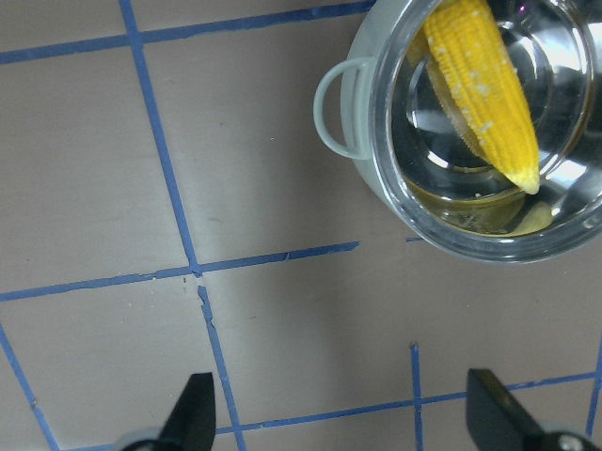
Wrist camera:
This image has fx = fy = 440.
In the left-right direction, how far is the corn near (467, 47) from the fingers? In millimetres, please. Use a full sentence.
The sideways correction needed to align the end effector with the corn near (467, 47) is 108 millimetres to the right.

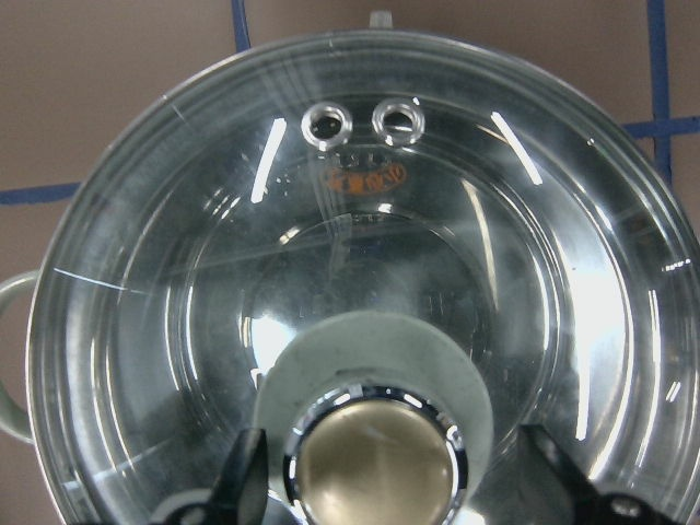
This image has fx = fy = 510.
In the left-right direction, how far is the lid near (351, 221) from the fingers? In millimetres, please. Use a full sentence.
The sideways correction needed to align the end effector with the lid near (351, 221) is 13 millimetres to the left.

